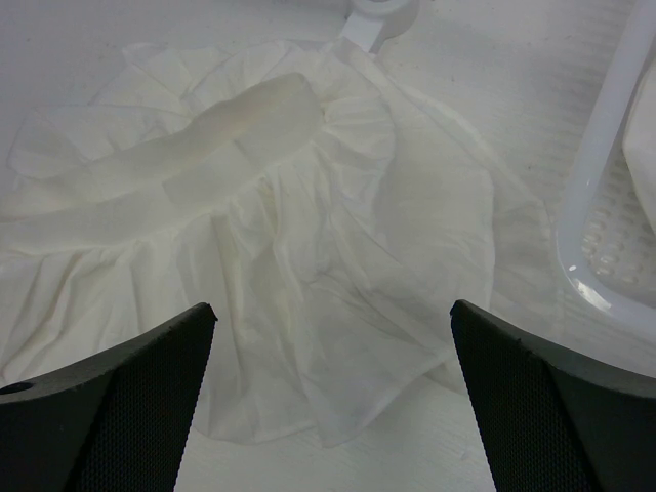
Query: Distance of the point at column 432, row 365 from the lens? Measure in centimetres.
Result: 25.3 cm
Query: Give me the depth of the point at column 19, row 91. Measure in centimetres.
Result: 37.8 cm
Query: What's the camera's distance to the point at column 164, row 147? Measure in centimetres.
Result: 26.4 cm
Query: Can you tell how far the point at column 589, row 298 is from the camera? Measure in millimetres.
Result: 184 mm
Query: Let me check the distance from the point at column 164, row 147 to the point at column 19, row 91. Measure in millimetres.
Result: 234 mm
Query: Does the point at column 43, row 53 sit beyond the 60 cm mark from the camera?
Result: no
